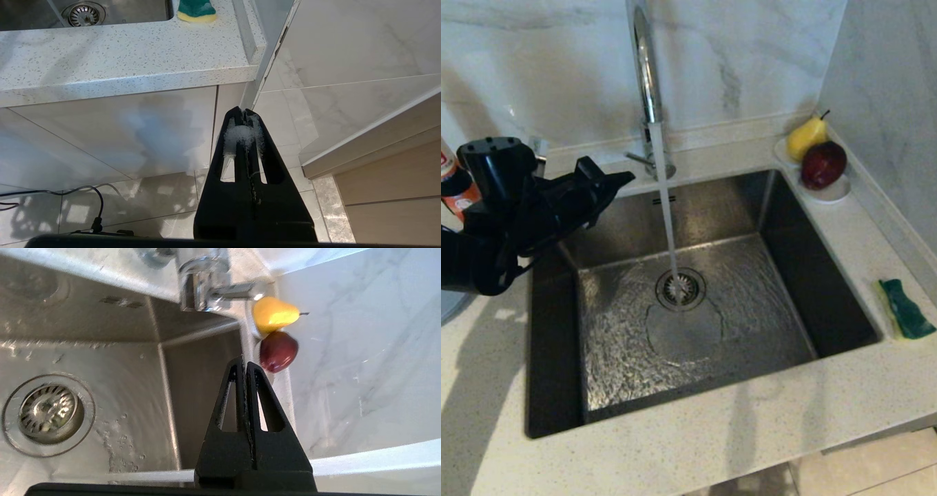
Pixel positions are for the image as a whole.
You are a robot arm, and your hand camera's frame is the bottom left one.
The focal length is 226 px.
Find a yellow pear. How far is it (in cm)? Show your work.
Position in the image: (274, 313)
Endpoints: (254, 321), (290, 304)
Size in the image = sqrt((290 - 254)**2 + (321 - 304)**2) = 40 px
Physical size ~ 8.7 cm
Distance from the camera = focal length * physical size / size in the image = 226 * 8.7 / 40 = 49.2 cm
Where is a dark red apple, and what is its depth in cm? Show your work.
Position in the image: (278, 350)
Endpoints: (262, 340), (291, 363)
Size in the image = sqrt((291 - 262)**2 + (363 - 340)**2) = 37 px
Physical size ~ 8.0 cm
Distance from the camera = focal length * physical size / size in the image = 226 * 8.0 / 37 = 48.9 cm
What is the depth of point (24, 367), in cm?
30.9
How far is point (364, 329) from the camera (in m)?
0.481
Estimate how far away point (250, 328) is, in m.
0.493
